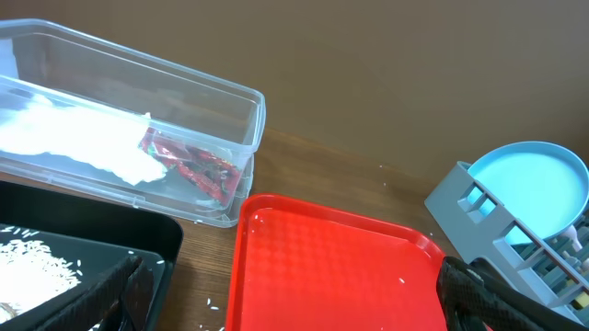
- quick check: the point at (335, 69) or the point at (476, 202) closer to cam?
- The point at (476, 202)
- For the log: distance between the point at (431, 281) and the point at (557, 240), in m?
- 0.249 metres
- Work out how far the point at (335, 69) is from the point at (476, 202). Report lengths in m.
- 0.339 metres
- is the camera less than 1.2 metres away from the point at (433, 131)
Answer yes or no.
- Yes
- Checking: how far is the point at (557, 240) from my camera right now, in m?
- 0.465 metres
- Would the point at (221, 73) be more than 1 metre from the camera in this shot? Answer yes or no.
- No
